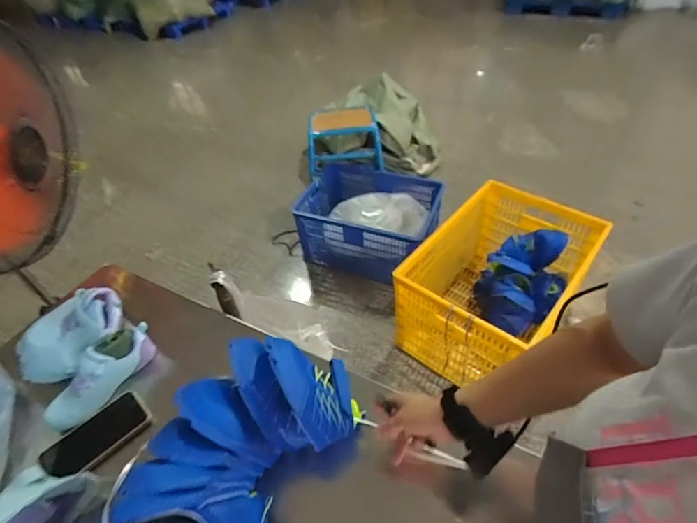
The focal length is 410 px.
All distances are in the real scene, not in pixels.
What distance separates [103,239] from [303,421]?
221.1cm

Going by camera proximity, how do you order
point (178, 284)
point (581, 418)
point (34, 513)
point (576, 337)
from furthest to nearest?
point (178, 284), point (34, 513), point (576, 337), point (581, 418)

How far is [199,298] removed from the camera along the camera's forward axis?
1.97 meters

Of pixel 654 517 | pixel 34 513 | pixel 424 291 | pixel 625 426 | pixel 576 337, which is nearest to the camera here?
pixel 654 517

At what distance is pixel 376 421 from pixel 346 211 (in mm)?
1271

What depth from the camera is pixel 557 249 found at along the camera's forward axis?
1.50m

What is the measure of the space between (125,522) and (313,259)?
5.215 feet

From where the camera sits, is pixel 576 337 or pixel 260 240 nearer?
pixel 576 337

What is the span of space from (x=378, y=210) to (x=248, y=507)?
4.752ft

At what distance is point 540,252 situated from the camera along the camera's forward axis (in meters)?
1.53

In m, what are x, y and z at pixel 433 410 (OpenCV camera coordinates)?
(0.110, 0.192, 0.529)

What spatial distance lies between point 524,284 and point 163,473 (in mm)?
1315

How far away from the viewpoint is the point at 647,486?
221mm

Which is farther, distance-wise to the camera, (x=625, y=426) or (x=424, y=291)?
(x=424, y=291)

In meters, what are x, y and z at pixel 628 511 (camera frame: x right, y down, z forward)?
(0.153, 0.137, 0.224)

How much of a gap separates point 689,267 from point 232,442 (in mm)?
514

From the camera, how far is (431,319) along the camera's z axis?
4.447 feet

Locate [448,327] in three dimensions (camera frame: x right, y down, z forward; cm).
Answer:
(31.9, 21.0, 130.0)

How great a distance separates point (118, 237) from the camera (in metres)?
2.23

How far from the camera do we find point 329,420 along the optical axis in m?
0.57

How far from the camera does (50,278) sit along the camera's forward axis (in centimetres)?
200.7

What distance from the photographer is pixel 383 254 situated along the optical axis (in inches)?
69.30

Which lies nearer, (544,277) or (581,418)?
(581,418)
